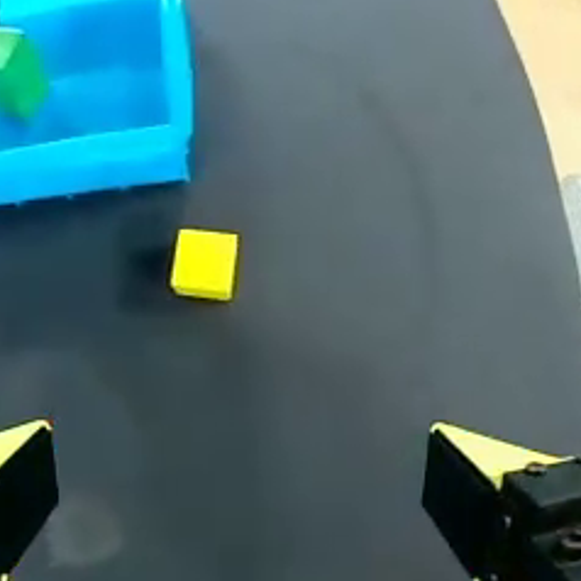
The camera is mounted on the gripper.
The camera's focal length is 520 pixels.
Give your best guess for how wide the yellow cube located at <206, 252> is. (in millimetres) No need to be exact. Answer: ~31 mm
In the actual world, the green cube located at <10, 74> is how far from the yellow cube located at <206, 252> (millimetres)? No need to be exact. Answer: ~154 mm
